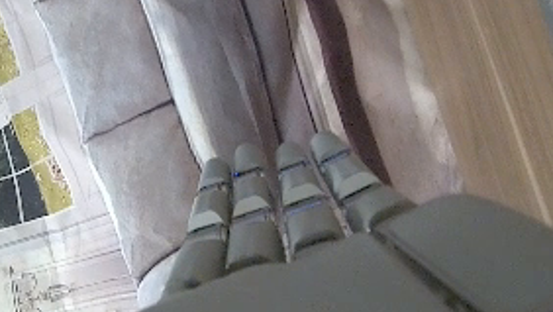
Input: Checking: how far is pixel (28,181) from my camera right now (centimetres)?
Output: 64 centimetres
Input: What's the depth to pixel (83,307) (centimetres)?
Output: 61 centimetres
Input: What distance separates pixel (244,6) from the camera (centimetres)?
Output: 55 centimetres
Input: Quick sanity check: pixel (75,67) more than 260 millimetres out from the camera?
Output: yes
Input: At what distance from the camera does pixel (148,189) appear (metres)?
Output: 0.55 metres
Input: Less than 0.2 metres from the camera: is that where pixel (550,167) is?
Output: no
